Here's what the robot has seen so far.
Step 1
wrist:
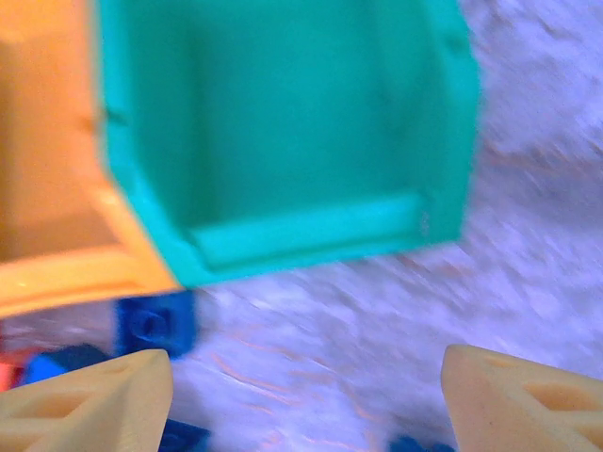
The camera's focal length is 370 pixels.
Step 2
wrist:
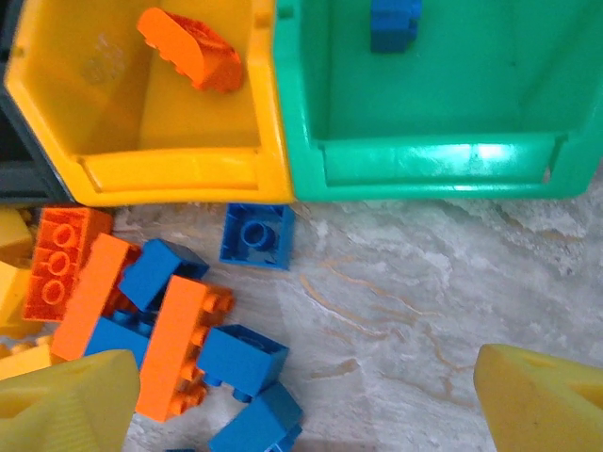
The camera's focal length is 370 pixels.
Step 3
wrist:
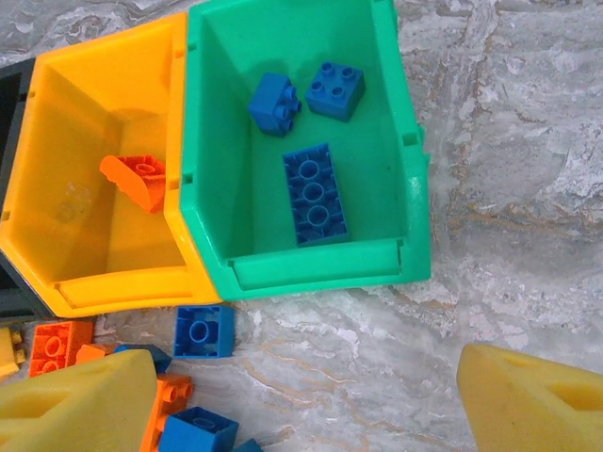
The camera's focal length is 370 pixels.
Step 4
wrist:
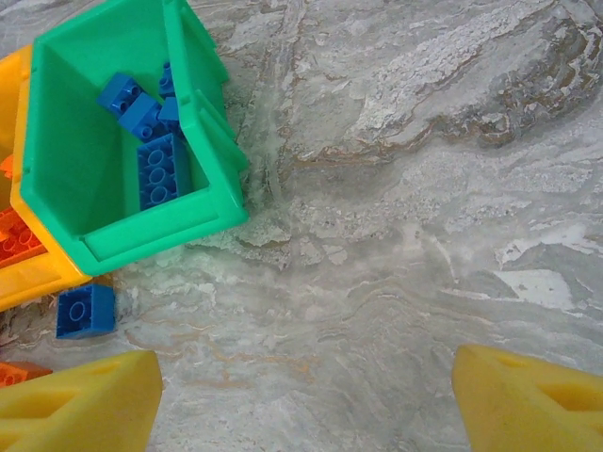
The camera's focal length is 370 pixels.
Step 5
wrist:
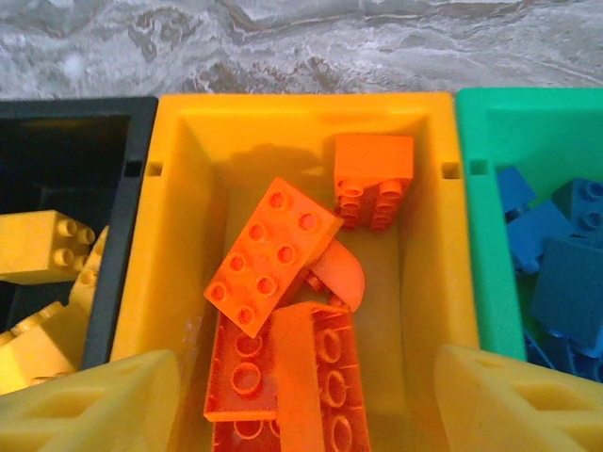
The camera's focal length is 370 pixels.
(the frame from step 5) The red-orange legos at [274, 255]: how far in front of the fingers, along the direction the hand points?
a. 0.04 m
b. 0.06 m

b

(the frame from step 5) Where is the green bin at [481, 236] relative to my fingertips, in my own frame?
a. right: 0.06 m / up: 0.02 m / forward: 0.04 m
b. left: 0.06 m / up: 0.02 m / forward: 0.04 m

a

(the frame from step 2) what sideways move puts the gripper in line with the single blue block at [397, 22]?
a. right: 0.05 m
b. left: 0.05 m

a

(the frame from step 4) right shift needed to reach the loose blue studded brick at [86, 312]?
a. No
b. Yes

a

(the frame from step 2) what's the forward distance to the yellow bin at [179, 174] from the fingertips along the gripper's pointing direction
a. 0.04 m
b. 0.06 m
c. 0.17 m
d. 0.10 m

d

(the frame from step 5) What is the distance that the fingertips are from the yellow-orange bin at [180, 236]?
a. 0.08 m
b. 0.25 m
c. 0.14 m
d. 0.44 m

a

